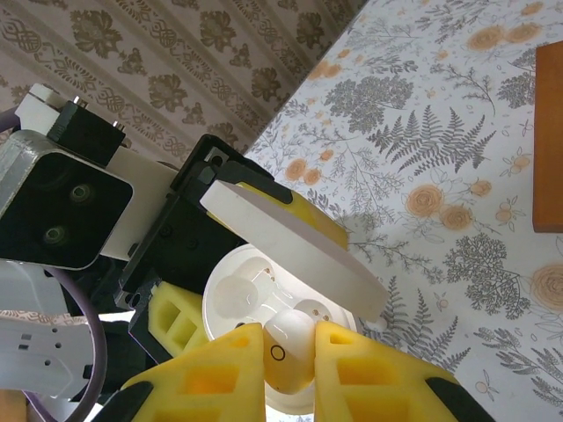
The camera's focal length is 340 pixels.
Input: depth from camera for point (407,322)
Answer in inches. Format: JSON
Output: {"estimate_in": 13.2}
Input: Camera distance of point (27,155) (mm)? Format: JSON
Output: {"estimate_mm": 107}
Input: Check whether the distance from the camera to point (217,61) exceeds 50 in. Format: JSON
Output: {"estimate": false}
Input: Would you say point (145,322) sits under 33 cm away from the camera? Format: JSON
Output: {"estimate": true}
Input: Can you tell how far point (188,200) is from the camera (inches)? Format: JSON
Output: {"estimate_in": 6.2}
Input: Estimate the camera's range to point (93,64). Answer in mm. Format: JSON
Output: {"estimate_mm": 535}
